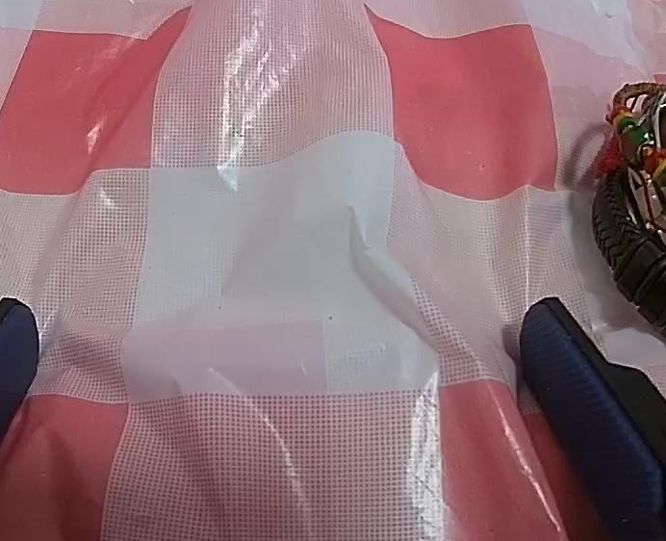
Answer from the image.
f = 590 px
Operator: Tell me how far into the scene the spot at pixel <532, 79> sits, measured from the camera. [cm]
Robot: 15.4cm
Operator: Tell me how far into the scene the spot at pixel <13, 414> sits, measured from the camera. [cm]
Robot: 9.4cm
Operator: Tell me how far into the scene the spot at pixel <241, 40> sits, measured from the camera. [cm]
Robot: 14.1cm
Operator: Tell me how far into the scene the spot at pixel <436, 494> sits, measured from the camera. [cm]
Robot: 9.5cm
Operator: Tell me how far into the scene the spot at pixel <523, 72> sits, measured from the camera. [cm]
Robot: 15.5cm
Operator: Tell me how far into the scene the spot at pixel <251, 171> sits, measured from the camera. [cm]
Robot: 12.9cm
